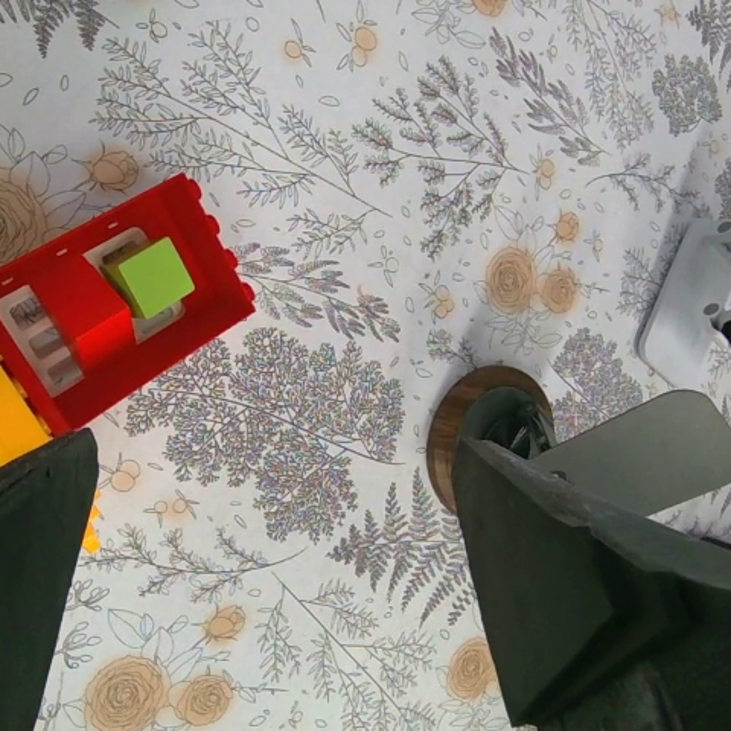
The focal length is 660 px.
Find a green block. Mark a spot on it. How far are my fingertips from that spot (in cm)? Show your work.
Where the fingertips would meet: at (273, 455), depth ≈ 14.9 cm
Green block: at (148, 273), depth ≈ 26.2 cm
Ahead = object depth - fingertip depth = 26.2 - 14.9 = 11.3 cm
Right of the fingertips ≈ -5.2 cm
Down from the fingertips ≈ -5.8 cm
Straight-line distance = sqrt(ahead^2 + right^2 + down^2) = sqrt(11.3^2 + (-5.2)^2 + (-5.8)^2) = 13.7 cm
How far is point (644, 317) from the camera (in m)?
0.440
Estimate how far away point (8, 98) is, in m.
0.261
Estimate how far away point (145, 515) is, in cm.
30.3
